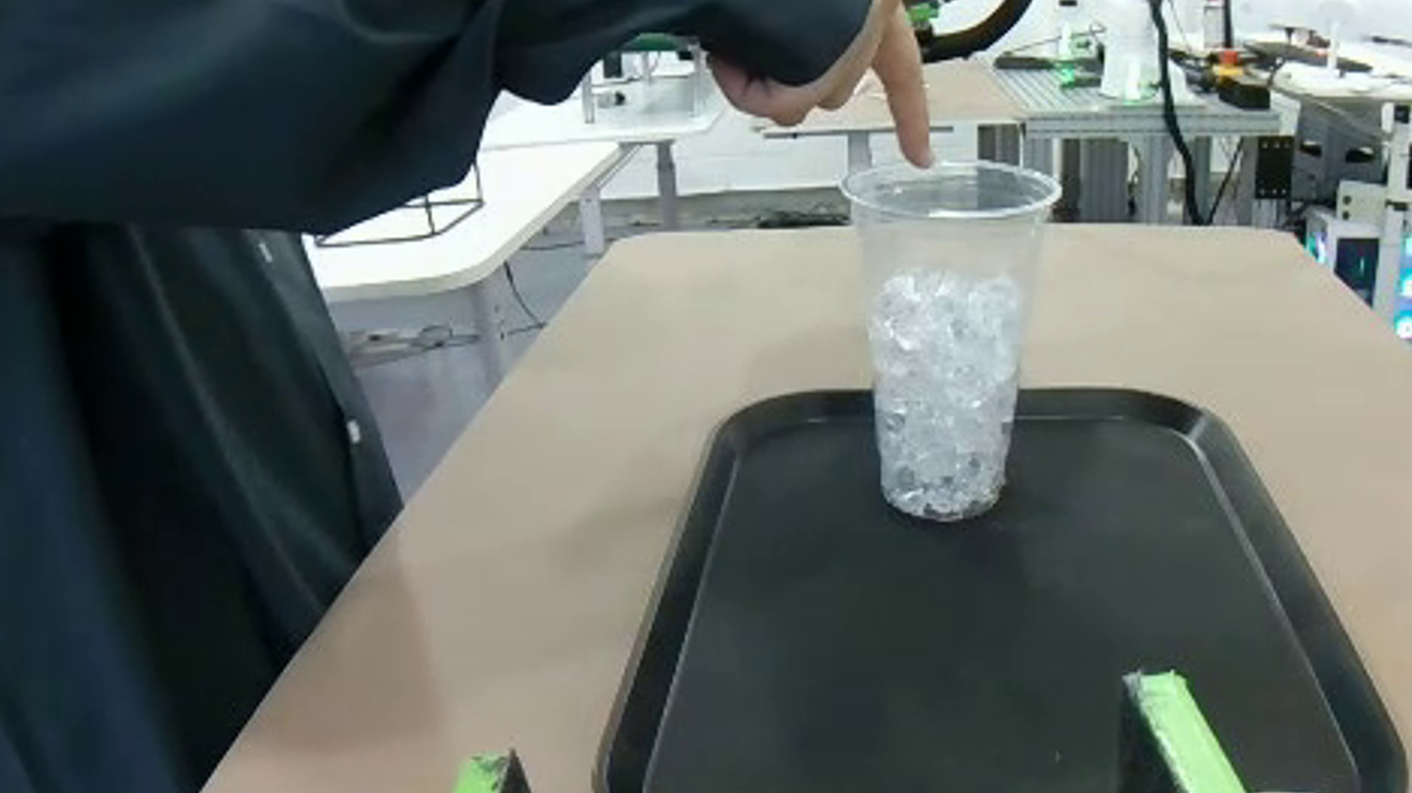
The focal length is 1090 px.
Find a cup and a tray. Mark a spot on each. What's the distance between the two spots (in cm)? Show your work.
Cup: at (948, 236), depth ≈ 41.8 cm
Tray: at (867, 698), depth ≈ 38.4 cm
Difference in the image plane ≈ 17.4 cm
Depth difference = 41.8 − 38.4 = 3.4 cm
Distance = √(difference in the image plane² + depth difference²) = √(17.4² + 3.4²) = 17.7 cm
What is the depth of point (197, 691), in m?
0.436
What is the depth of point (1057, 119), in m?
2.237
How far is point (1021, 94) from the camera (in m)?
2.366
